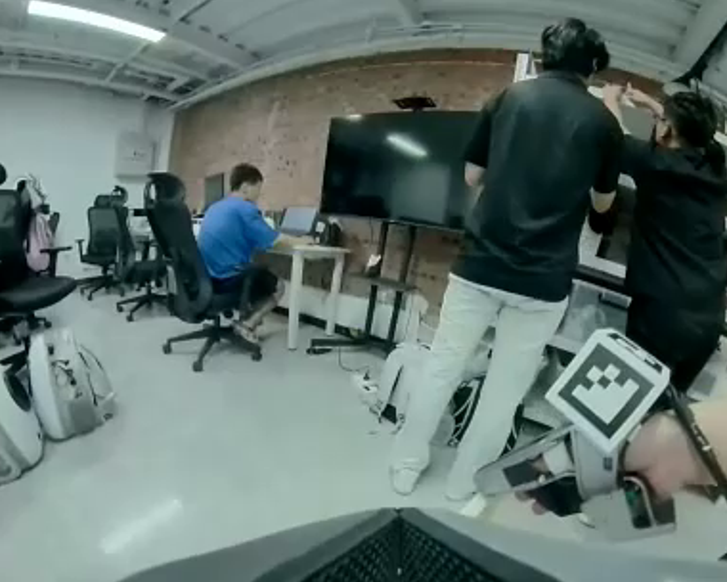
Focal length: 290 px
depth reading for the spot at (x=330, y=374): 1.78 meters.
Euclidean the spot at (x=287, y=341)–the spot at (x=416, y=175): 1.50 meters.
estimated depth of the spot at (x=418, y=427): 0.92 meters.
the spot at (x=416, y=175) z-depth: 1.73 meters.
